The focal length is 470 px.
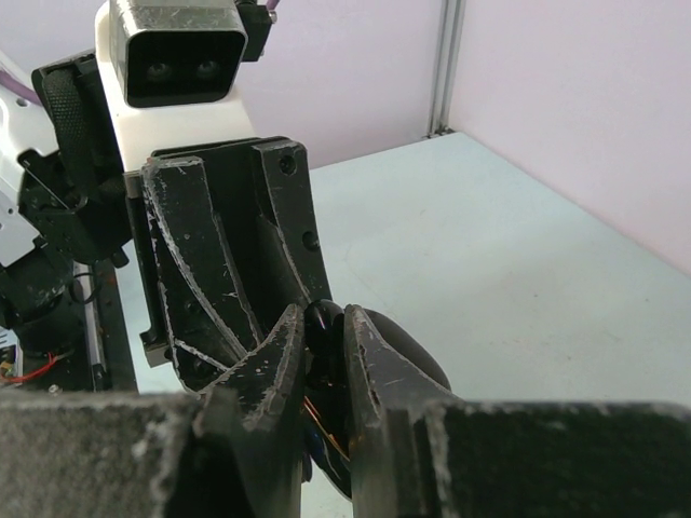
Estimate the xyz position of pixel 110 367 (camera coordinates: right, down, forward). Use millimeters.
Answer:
(-274, 127, 528)

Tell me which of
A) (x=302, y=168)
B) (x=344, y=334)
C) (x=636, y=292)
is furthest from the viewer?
(x=636, y=292)

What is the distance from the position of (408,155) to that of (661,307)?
0.481m

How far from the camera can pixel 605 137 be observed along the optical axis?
0.693m

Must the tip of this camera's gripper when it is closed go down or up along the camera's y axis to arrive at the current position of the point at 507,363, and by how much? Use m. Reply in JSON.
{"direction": "down", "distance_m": 0.099}

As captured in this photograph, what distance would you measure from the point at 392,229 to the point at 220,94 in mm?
548

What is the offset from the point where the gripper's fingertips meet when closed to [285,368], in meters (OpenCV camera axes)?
(-0.005, 0.004, -0.056)

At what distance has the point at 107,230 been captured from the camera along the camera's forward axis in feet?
0.921

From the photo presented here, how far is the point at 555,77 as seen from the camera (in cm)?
73.6

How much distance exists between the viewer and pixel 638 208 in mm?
679

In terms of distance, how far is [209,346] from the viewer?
0.188m

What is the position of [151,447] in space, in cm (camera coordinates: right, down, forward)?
(-1.4, 1.3, 3.2)

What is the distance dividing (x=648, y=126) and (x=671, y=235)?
15.2 centimetres

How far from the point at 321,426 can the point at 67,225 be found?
22.3cm

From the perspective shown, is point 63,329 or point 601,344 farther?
point 601,344

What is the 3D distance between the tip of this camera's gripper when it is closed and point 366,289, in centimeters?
47.1

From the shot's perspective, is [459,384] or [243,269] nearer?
[243,269]

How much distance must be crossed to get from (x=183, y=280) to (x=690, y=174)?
0.665 metres

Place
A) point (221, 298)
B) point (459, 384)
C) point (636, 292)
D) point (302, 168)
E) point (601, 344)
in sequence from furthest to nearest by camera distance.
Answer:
point (636, 292)
point (601, 344)
point (459, 384)
point (302, 168)
point (221, 298)

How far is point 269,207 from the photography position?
0.186m

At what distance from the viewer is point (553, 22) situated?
71.0cm

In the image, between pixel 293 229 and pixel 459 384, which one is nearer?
pixel 293 229

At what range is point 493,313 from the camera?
0.588 meters

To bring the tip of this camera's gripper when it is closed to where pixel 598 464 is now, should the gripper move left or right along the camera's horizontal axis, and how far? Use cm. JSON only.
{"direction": "right", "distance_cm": 2.4}

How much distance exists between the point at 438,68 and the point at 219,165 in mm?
868

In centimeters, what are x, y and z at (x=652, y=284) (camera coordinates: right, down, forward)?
(40.5, 3.4, 62.6)

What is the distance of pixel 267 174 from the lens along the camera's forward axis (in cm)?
18.1
